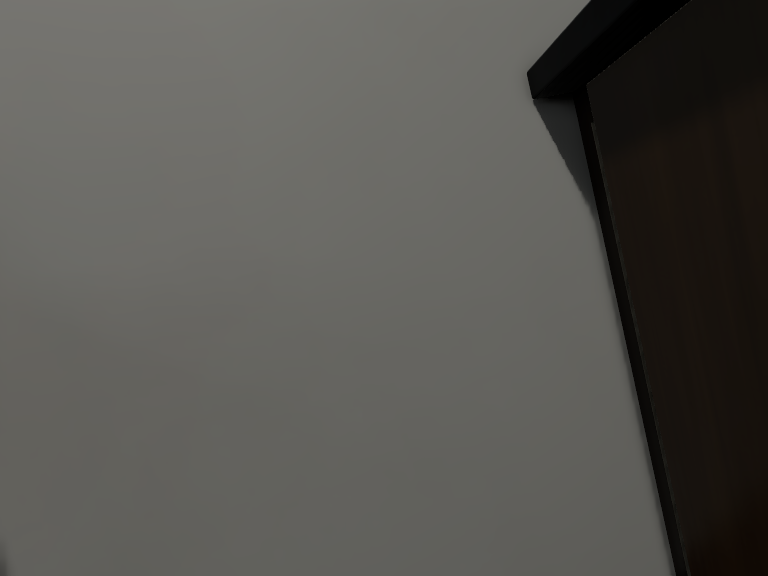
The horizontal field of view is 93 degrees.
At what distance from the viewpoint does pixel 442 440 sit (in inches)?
14.77

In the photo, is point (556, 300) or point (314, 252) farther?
point (556, 300)

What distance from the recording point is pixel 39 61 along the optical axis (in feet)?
1.07

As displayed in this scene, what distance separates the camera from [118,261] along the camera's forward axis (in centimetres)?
33.5

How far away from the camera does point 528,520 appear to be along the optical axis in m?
0.39

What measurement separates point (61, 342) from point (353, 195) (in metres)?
0.30

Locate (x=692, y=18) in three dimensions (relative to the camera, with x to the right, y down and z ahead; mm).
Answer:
(204, -179, 240)

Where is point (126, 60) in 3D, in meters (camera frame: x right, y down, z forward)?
(-0.237, -0.209, 0.334)

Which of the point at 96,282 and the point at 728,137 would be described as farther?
the point at 96,282

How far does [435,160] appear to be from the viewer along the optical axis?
1.215ft

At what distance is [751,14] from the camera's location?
210 mm

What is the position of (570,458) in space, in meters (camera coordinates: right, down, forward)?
(0.202, 0.185, 0.393)

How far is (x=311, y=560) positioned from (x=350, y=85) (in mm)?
473

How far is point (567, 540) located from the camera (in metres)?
0.39

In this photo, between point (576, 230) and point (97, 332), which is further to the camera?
point (576, 230)

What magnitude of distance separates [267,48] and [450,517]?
50.4 cm

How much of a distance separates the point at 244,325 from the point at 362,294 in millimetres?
118

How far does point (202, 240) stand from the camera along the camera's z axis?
0.34 metres

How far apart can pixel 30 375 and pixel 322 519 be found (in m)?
0.30

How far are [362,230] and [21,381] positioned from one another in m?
0.34

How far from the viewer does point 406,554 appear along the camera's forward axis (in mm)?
372
